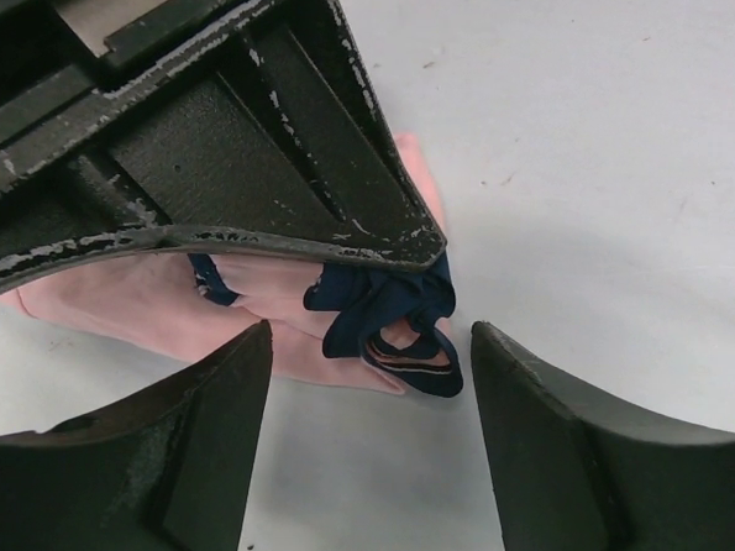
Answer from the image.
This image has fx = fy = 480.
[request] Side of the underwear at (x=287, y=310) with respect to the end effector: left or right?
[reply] left
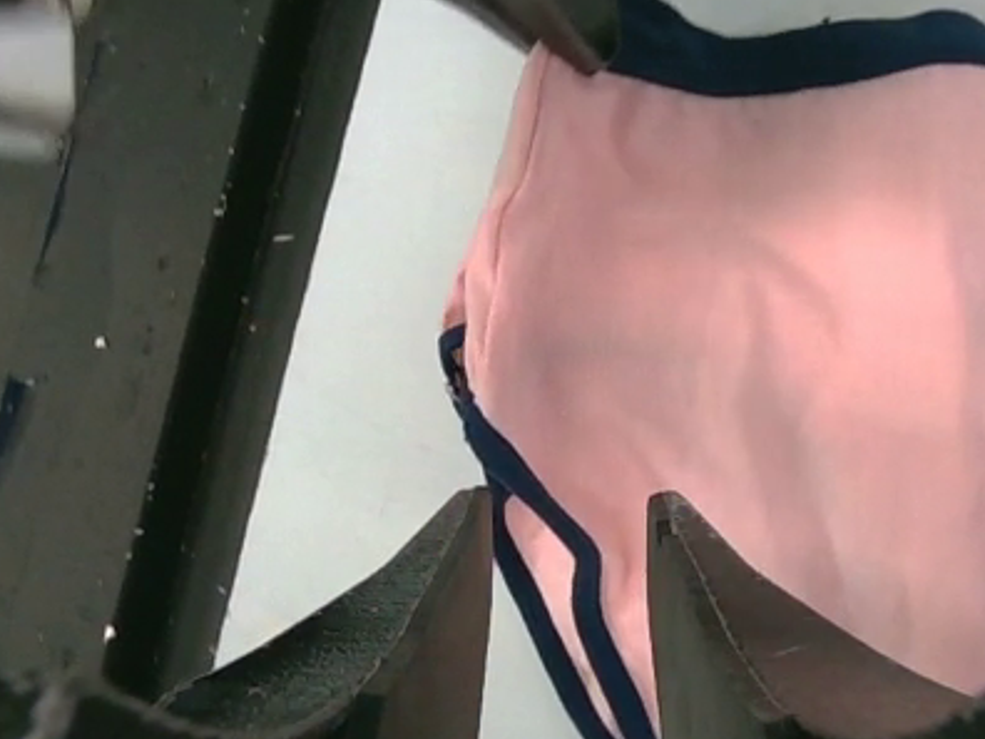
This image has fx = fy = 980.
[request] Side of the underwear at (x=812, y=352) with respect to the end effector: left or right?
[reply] right
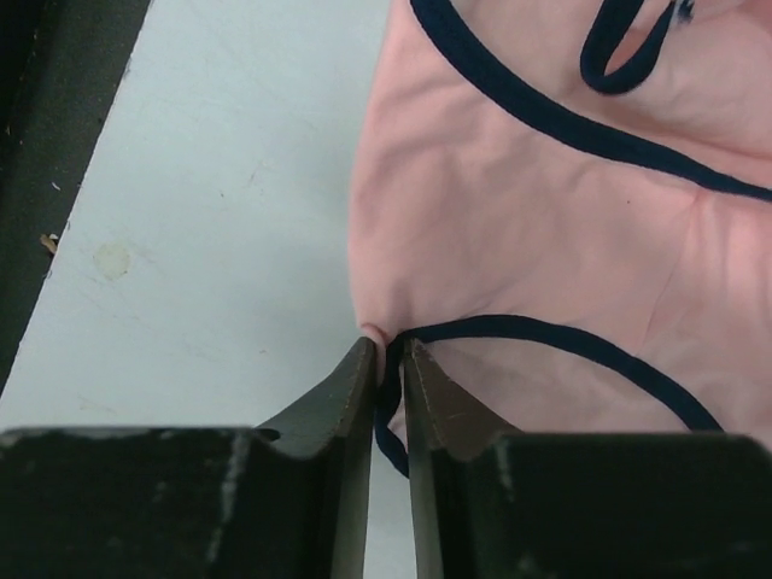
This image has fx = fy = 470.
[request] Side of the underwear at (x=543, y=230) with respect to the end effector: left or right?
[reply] right
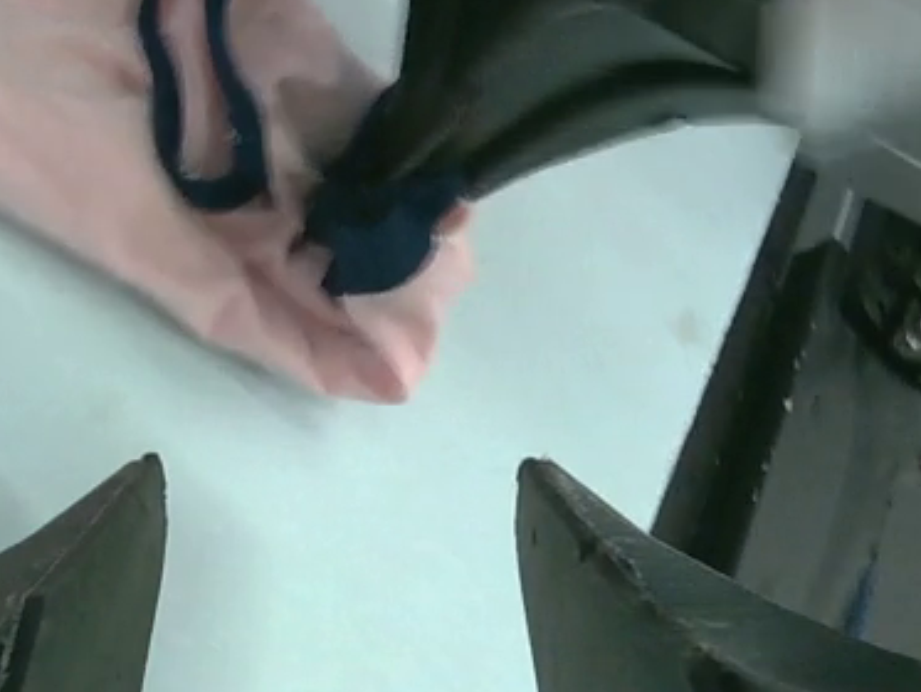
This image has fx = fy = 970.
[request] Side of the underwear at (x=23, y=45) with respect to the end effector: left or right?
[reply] left
